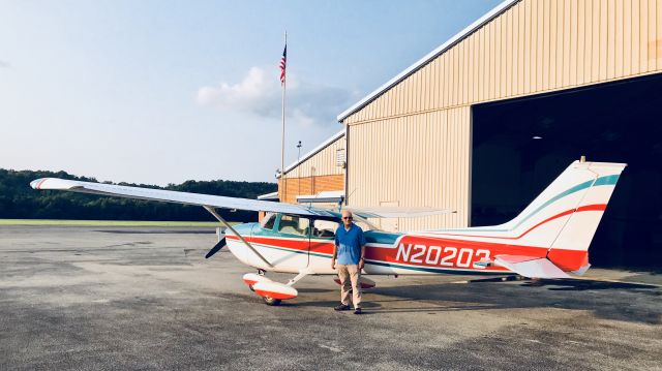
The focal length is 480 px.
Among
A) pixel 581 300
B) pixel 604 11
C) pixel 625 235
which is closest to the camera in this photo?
pixel 581 300

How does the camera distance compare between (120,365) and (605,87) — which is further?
(605,87)

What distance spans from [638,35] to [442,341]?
10109 millimetres

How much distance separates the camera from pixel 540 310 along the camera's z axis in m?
9.22

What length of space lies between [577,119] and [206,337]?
19.2m

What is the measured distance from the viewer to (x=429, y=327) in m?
7.66

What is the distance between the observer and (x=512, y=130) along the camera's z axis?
23.2m

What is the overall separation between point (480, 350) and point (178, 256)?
14.6m

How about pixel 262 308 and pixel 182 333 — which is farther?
pixel 262 308

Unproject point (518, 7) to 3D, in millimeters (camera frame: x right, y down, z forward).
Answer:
(5739, -5439, 14812)

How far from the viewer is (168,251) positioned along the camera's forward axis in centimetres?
2067

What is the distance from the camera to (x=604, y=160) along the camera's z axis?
28062 millimetres

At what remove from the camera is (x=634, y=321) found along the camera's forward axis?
831cm

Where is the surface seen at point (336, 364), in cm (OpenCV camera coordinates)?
(7, 208, 562)

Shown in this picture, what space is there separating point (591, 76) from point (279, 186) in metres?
20.9

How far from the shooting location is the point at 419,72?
1753 centimetres

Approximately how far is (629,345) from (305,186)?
22.1m

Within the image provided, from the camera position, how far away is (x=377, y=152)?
1938cm

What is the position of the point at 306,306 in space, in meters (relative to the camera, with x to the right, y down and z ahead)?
(-0.47, 2.32, 9.27)

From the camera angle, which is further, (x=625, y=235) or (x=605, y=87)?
(x=625, y=235)

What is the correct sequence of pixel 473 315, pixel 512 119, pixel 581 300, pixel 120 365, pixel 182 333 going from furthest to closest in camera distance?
pixel 512 119
pixel 581 300
pixel 473 315
pixel 182 333
pixel 120 365

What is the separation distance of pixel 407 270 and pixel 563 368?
3.81 metres

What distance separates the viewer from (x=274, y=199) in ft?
127
